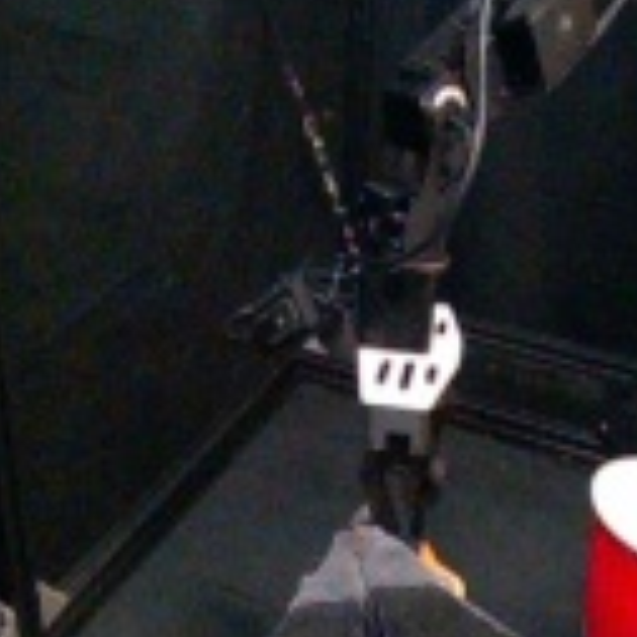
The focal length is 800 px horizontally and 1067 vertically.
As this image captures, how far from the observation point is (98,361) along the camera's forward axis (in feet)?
1.834

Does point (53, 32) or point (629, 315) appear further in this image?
point (629, 315)

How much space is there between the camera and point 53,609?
0.516 metres

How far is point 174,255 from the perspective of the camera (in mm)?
625

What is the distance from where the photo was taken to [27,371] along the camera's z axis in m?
0.501

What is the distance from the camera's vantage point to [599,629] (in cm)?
45.5

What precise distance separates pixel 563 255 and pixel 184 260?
424 mm

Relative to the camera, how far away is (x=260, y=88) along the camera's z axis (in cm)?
70.9

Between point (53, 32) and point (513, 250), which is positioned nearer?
point (53, 32)

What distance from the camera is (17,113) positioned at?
1.551ft

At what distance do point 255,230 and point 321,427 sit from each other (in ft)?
0.479

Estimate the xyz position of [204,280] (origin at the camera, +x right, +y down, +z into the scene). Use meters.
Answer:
(-0.093, -0.022, 0.667)

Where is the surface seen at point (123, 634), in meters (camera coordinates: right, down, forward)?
(-0.130, 0.158, 0.517)

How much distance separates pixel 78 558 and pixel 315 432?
0.235 m

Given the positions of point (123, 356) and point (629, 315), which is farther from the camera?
point (629, 315)

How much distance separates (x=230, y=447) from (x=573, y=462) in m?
0.305

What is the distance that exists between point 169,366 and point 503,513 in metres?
0.282

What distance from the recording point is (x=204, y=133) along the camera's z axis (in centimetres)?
64.3

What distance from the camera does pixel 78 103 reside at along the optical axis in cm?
51.4

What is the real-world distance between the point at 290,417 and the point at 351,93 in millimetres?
289

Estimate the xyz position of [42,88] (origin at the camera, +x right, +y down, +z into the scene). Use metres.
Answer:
(-0.162, -0.100, 0.488)
